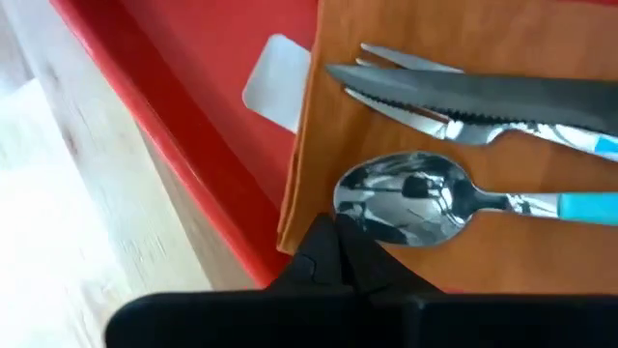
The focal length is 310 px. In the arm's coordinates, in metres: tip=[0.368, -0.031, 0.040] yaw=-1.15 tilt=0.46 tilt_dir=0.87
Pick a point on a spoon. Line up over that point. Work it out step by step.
Spoon: at (410, 197)
Spot straight below the gripper: (349, 223)
Offset right in the image ≈ 0.026 m
Offset up in the image ≈ 0.011 m
Image right, in the arm's axes = (cos(yaw), sin(yaw)) = (cos(-1.15), sin(-1.15)) = (0.408, -0.913)
Image up, in the arm's axes = (-sin(yaw), cos(yaw)) = (0.913, 0.408)
Move = offset right × image right + offset up × image up = 0.026 × (0.408, -0.913) + 0.011 × (0.913, 0.408) = (0.021, -0.019) m
New position = tip + move = (0.368, -0.031) + (0.021, -0.019) = (0.389, -0.050) m
Distance to move = √(0.021² + (-0.019)²) = 0.028 m
Already lined up (within 0.02 m)? 0.028 ≥ 0.02, so no
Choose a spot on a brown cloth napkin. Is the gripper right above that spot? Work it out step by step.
Brown cloth napkin: at (514, 254)
Spot straight below the gripper: (349, 223)
Offset right in the image ≈ 0.068 m
Offset up in the image ≈ -0.012 m
Image right, in the arm's axes = (cos(yaw), sin(yaw)) = (cos(-1.15), sin(-1.15)) = (0.408, -0.913)
Image up, in the arm's axes = (-sin(yaw), cos(yaw)) = (0.913, 0.408)
Move = offset right × image right + offset up × image up = 0.068 × (0.408, -0.913) + (-0.012) × (0.913, 0.408) = (0.017, -0.067) m
New position = tip + move = (0.368, -0.031) + (0.017, -0.067) = (0.385, -0.098) m
Distance to move = √(0.017² + (-0.067)²) = 0.069 m
Lined up (within 0.02 m)? 0.069 ≥ 0.02, so no
